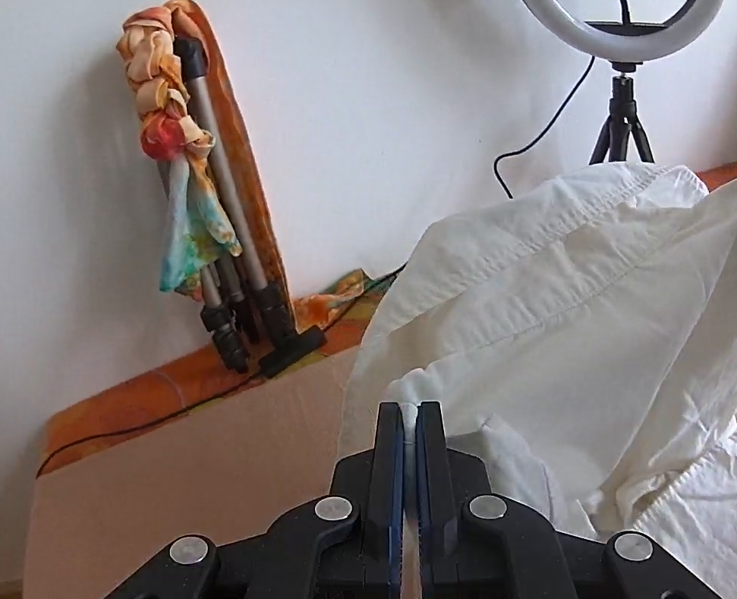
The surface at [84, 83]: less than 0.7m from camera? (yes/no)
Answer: yes
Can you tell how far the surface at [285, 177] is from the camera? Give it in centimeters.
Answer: 42.1cm
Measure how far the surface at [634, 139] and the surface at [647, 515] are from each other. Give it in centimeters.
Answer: 40.2cm
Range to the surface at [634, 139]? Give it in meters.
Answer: 0.431m
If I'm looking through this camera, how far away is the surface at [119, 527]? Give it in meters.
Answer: 0.307m
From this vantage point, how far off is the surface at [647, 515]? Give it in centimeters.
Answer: 20.0cm
